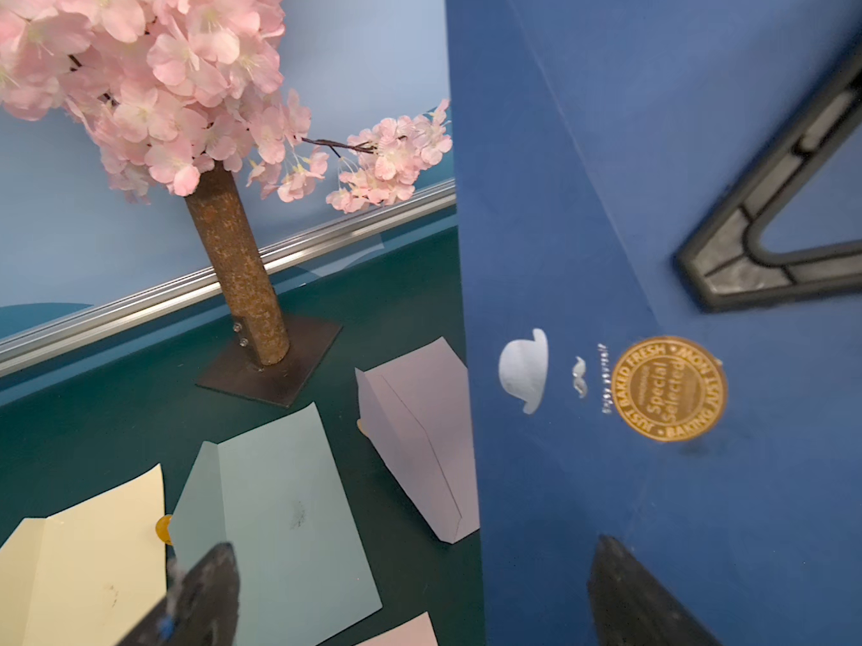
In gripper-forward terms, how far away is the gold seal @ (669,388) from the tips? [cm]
Around 1.6 centimeters.
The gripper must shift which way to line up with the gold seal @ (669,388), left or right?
Right.
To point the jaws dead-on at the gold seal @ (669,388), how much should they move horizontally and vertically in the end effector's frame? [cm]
Right: 5.7 centimeters, up: 2.9 centimeters.
